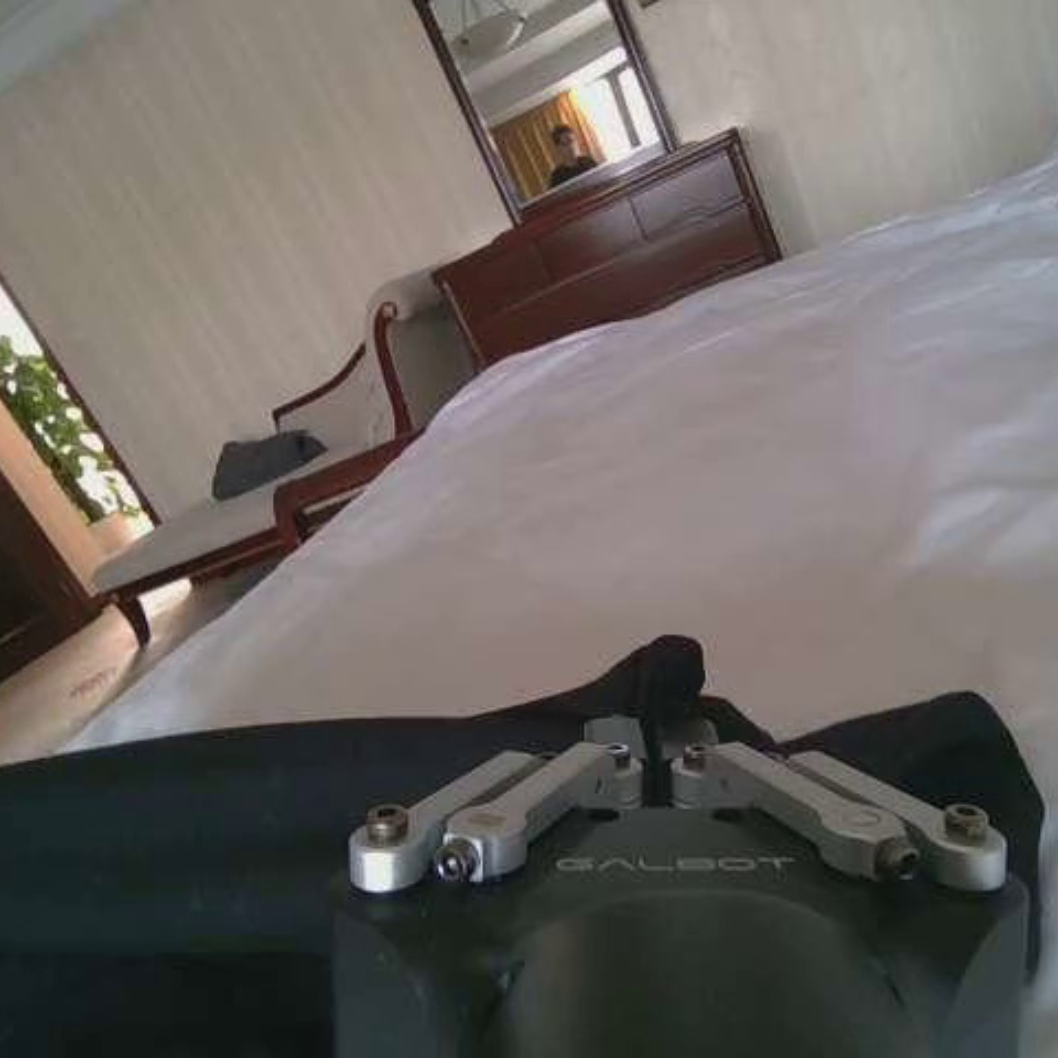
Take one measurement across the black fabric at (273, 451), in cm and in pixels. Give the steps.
True size ≈ 44.9 cm
Edge pixels: (214, 475), (312, 436)
Apparent size = √((312 − 214)² + (475 − 436)²) = 105 px
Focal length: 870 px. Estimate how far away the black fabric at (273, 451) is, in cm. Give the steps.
Depth = focal length × true size / apparent size = 870 × 44.9 / 105 = 372.0 cm
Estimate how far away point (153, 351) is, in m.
3.911
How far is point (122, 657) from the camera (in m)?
3.578
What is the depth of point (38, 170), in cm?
366.0
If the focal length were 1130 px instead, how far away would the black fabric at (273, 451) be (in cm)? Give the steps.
Depth = focal length × true size / apparent size = 1130 × 44.9 / 105 = 483.2 cm
